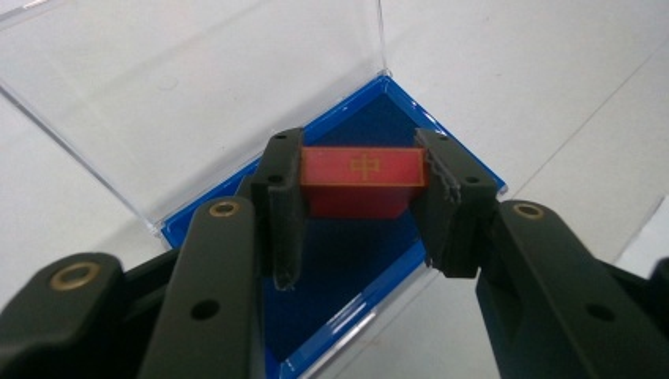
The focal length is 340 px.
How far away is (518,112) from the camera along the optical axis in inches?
7.59

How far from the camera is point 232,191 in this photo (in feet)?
0.49

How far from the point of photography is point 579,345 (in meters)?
0.05

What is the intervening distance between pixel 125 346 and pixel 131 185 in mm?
124

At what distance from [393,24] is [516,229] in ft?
0.60

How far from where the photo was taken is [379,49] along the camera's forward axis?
20.7 centimetres

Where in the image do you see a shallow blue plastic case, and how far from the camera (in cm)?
[371, 261], 14.3 cm

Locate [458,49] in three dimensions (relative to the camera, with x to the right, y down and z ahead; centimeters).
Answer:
(7.7, -8.6, 21.0)

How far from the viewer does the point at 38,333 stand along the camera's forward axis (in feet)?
0.16

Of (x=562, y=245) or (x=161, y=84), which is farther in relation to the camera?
(x=161, y=84)

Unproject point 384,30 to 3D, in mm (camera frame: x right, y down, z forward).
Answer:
(32, -99, 214)

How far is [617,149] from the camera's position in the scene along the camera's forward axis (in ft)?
0.61

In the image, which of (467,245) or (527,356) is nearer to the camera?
(527,356)

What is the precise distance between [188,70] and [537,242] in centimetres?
19.4

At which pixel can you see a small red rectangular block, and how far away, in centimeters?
(362, 180), 9.9 centimeters

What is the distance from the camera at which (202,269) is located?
0.06 metres

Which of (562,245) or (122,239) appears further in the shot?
(122,239)

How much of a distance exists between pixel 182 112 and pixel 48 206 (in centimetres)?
7.7

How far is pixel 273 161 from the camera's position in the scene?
3.61 inches
